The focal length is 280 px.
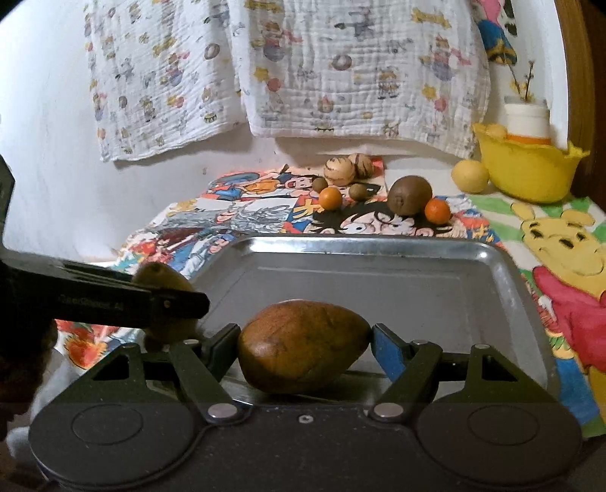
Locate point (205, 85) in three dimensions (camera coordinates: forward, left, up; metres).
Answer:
(0.477, 0.211, 0.365)

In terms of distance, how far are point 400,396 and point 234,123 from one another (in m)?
0.594

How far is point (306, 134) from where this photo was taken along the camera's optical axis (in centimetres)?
48.9

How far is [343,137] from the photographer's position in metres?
0.492

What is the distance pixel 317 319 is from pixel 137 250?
34.7 cm

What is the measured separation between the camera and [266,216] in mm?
406

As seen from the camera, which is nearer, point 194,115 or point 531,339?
point 531,339

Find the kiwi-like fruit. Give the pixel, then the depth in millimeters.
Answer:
[163,278], 172 millimeters

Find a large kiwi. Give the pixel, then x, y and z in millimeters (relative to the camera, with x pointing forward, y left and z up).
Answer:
(410, 195), at (320, -125, 80)

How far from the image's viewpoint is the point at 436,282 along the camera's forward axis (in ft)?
0.753

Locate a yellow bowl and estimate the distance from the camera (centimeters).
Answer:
(527,170), 29.9 centimeters

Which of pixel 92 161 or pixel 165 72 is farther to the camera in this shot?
pixel 92 161

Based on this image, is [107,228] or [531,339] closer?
[531,339]

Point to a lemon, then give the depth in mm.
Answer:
(470, 176), 374 mm

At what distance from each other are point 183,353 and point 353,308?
161 millimetres

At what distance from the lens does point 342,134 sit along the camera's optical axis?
1.604 feet

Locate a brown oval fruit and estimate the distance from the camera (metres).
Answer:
(303, 352), 0.117 metres

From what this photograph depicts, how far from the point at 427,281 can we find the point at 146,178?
757 millimetres

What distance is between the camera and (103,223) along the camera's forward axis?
83.0 centimetres

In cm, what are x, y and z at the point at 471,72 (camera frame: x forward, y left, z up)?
(35.0, -28.8, 33.1)

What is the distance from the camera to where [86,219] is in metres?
0.846

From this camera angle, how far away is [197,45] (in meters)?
0.432
